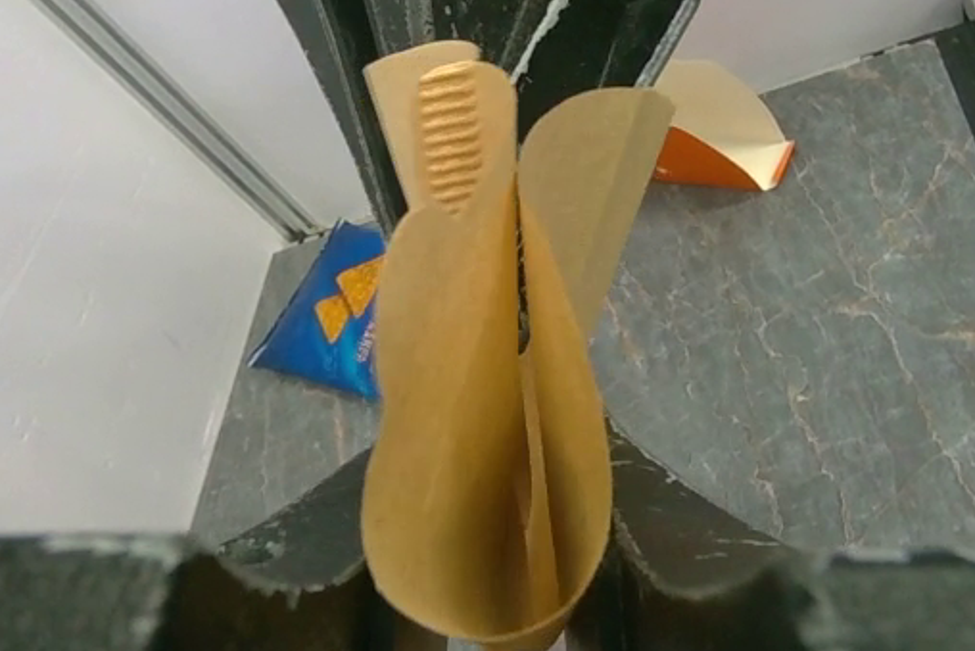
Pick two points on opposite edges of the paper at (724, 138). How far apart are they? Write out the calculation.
Actual span ≈ 9.2 cm
Edge pixels: (724, 70), (724, 187)
Span in pixels = 187 - 70 = 117 px
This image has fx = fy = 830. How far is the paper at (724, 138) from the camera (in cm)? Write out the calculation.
Depth = focal length · actual span / span in pixels = 830 · 9.2 / 117 = 65.3 cm
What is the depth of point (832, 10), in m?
0.73
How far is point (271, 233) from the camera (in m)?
0.96
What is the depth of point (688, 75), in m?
0.64
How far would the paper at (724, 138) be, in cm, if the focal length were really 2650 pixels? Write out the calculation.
Depth = focal length · actual span / span in pixels = 2650 · 9.2 / 117 = 208.4 cm
